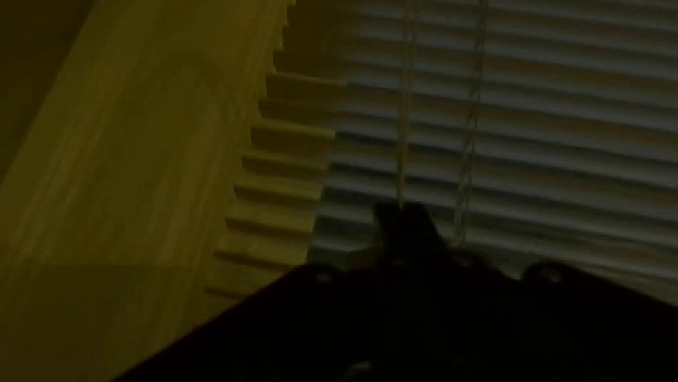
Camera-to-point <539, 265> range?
5.1 inches

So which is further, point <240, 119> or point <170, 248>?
Point <240, 119>

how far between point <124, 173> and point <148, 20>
3.9 inches

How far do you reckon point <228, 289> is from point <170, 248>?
1.4 inches

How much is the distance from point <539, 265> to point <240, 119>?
7.9 inches

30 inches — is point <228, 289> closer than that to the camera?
Yes

